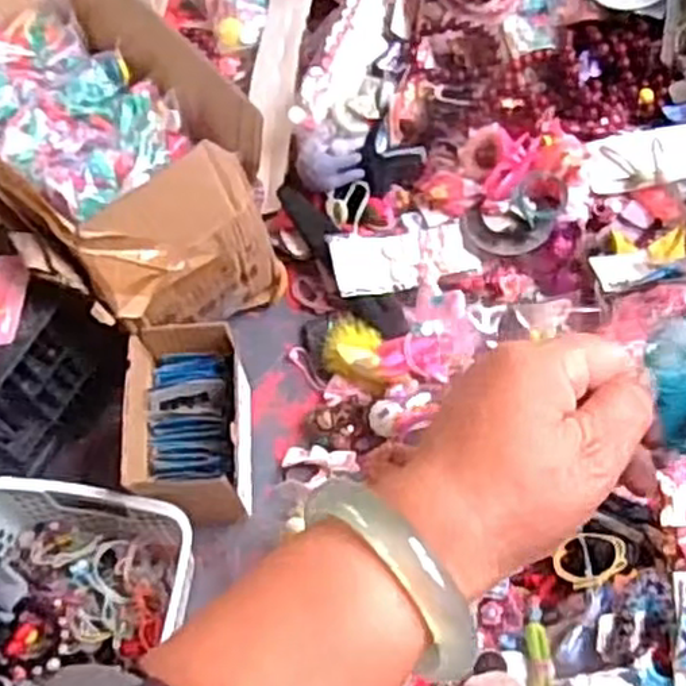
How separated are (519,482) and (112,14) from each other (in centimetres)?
64.0

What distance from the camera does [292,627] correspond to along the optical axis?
0.255m

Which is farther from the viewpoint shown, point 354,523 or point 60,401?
point 60,401

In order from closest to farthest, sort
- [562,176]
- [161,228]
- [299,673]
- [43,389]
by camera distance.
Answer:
[299,673] → [161,228] → [43,389] → [562,176]

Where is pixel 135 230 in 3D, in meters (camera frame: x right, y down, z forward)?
(-0.157, -0.087, 0.693)

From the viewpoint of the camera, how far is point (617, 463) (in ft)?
0.936

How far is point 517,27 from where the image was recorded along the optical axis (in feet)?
2.973

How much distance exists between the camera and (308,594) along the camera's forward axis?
26.1 centimetres

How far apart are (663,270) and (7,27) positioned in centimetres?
62.3

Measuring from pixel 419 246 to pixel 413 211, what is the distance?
0.161 ft

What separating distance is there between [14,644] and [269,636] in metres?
0.563

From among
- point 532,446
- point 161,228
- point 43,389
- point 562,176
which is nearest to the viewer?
point 532,446

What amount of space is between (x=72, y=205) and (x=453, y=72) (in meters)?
0.423

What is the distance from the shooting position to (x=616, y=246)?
2.755 feet

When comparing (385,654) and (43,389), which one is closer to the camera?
(385,654)

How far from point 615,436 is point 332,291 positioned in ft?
2.046

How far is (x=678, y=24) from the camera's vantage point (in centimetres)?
91.9

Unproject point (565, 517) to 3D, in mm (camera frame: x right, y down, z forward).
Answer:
(72, 56, 279)

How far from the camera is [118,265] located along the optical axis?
68.6cm

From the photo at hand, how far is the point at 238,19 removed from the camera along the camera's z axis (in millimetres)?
1035

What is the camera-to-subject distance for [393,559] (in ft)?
0.893

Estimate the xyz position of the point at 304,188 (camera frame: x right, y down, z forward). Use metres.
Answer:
(-0.039, -0.165, 0.944)

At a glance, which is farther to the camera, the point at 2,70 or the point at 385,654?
the point at 2,70
